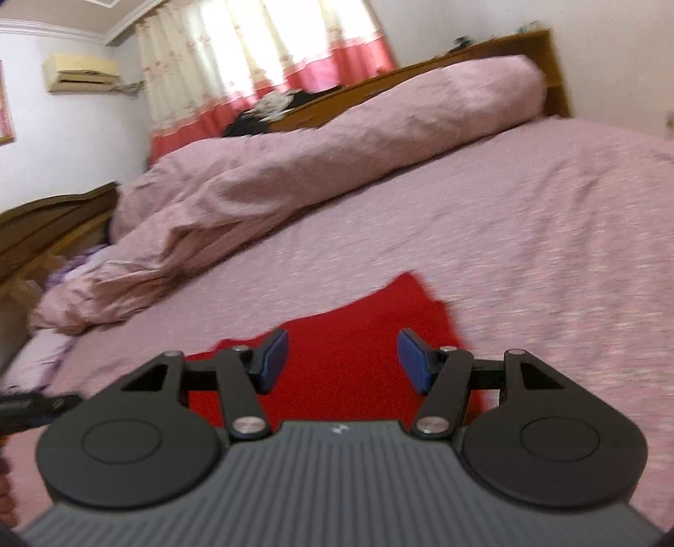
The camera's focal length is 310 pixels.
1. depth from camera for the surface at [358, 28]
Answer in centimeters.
208
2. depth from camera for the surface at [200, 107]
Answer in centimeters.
228
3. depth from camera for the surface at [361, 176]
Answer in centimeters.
65
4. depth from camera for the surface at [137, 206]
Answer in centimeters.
112
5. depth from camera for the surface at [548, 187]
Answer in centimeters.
35
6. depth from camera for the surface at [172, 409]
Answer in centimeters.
6
